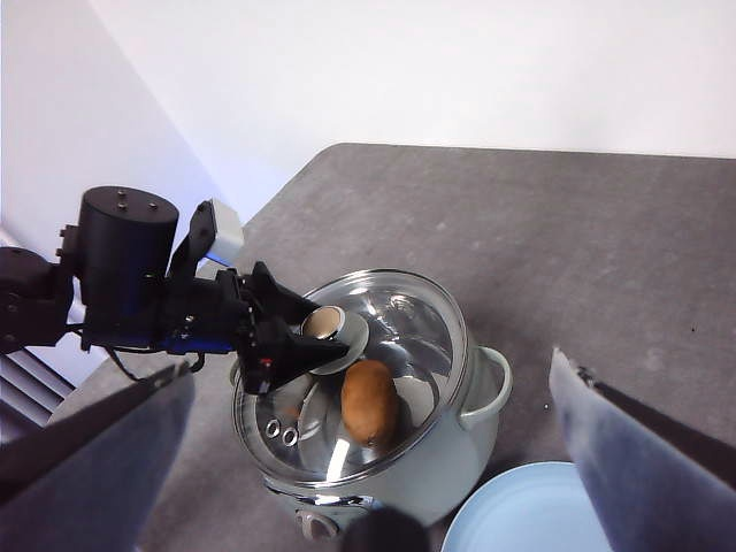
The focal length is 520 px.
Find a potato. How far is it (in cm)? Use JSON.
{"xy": [369, 396], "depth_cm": 48.8}
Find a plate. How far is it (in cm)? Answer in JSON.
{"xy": [535, 506], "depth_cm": 46.9}
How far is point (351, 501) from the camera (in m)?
0.414
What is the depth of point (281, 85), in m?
1.131
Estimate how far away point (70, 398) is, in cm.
85.6
